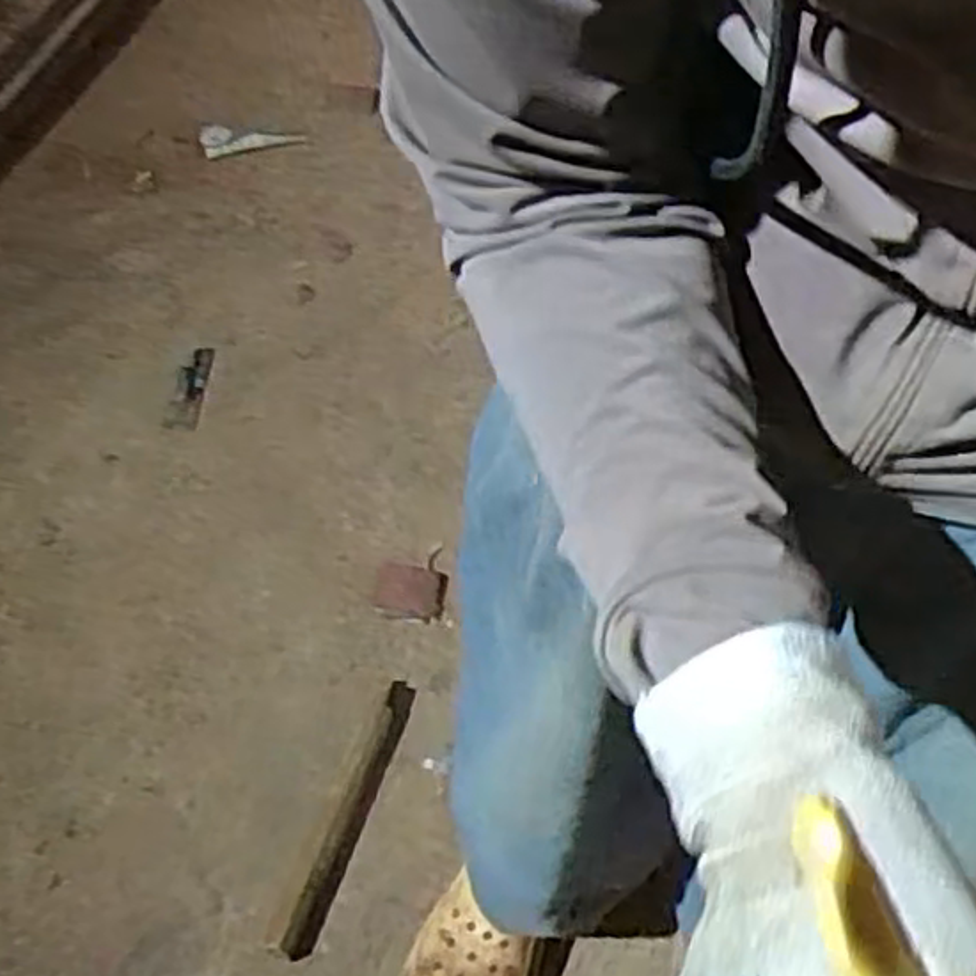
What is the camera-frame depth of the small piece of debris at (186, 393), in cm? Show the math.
Edge pixels: (201, 347), (179, 427)
Real span parallel to the image plane: about 11.4 cm
Apparent span = sqrt((201 - 179)^2 + (427 - 347)^2) = 83 px
Focal length: about 1150 px
Distance = focal length * real span / apparent span = 1150 * 11.4 / 83 = 158.0 cm
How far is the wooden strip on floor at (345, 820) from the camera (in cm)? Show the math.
Edge pixels: (404, 681), (290, 960)
Real span parallel to the image plane: about 31.4 cm
Apparent span = sqrt((404 - 290)^2 + (960 - 681)^2) = 301 px
Distance = focal length * real span / apparent span = 1150 * 31.4 / 301 = 120.0 cm
